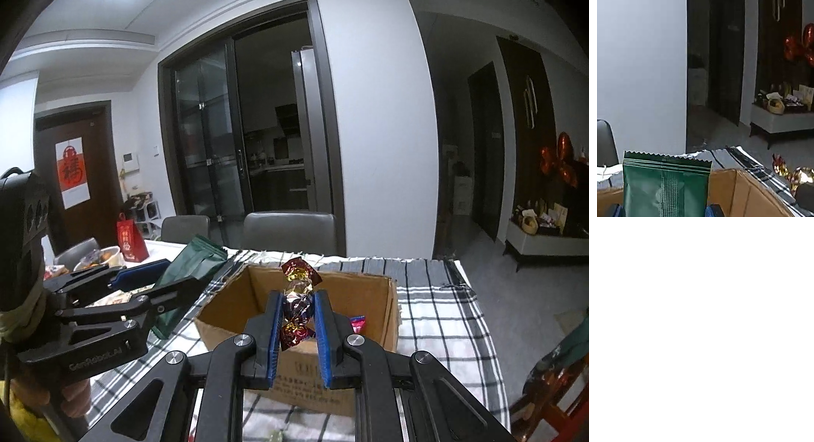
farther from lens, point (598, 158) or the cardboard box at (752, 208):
point (598, 158)
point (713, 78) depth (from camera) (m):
3.6
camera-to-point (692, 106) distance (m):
3.7
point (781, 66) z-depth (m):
2.6
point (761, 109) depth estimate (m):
2.5
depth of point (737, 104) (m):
3.0
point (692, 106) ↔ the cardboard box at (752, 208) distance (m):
3.4
